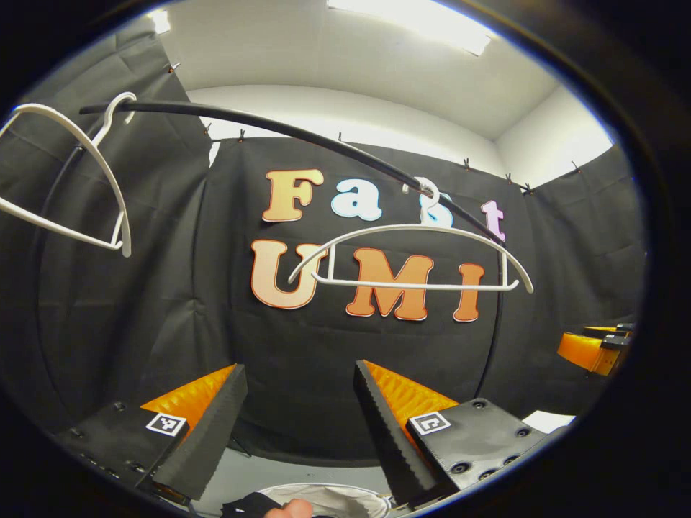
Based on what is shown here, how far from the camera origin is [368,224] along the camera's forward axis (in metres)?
1.007

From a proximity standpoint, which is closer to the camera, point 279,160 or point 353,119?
point 279,160

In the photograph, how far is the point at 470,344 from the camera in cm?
84.9

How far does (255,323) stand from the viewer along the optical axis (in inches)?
33.72

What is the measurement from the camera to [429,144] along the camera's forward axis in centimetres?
145.2

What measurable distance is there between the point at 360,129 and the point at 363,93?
0.542 m

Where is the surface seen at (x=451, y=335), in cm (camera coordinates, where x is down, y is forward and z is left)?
(35.5, 85.5, -46.5)

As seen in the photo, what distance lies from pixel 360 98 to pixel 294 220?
145.1 cm

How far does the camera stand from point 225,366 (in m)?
0.790

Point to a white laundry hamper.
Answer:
[337, 496]

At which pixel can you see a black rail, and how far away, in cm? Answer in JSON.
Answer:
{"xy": [286, 129], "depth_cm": 22.5}

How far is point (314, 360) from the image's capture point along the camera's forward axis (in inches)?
31.82

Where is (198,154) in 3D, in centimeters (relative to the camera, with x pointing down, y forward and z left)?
(-62.6, 88.2, 71.6)

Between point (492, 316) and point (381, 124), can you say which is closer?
point (492, 316)

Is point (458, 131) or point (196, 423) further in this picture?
point (458, 131)

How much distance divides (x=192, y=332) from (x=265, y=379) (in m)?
0.379

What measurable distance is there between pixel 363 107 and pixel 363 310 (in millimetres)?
1692

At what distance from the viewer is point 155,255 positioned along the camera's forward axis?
656 millimetres

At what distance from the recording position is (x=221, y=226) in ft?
3.119
